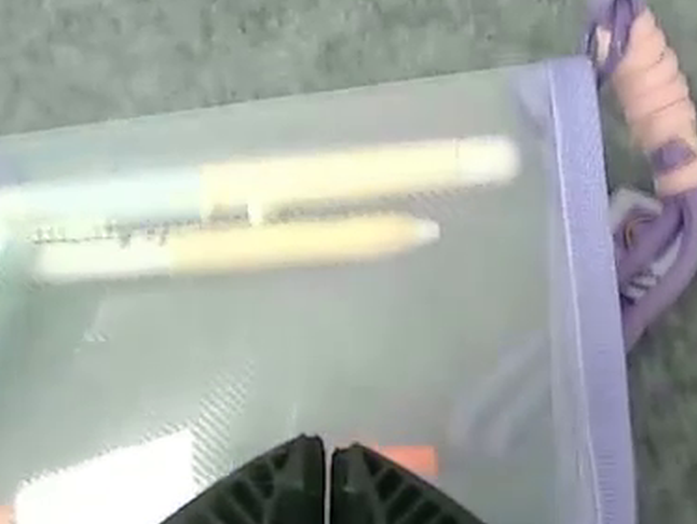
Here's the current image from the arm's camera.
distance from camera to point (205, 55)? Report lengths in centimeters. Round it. 26
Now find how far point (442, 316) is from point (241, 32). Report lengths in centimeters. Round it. 11
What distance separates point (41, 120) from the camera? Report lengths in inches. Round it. 10
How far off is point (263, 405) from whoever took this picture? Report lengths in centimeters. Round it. 22
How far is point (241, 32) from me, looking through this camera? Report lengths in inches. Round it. 10
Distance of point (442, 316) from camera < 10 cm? No.
